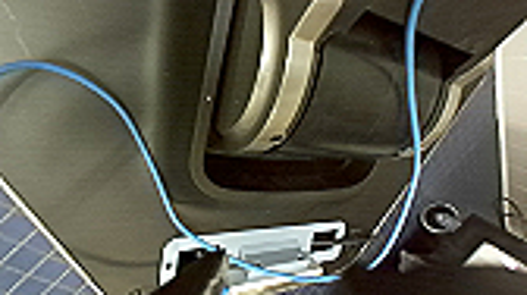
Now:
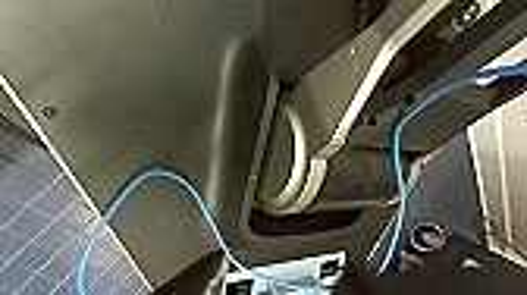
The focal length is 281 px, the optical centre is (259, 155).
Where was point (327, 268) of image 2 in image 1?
[321, 240]
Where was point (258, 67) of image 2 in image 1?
out of view
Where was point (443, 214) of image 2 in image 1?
[460, 196]
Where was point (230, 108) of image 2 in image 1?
out of view
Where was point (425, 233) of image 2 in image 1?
[438, 214]
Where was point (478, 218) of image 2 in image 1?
[498, 199]
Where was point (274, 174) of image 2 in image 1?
[235, 85]
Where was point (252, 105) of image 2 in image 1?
out of view
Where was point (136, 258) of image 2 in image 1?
[33, 208]
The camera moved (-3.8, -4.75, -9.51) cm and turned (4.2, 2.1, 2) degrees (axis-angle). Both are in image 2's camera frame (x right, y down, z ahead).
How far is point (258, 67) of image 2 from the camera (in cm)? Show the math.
In image 1: out of view, so can't triangulate
Estimated depth ~ 27.3 cm
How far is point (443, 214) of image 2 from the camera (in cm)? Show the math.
In image 1: (460, 196)
Lens distortion: small
Without the rotation = (460, 196) rotated by (-4.2, -2.1, -2) degrees = (449, 209)
Disparity in x = 449 - 443 = 6 px, too small to triangulate
Estimated depth ~ 139.2 cm
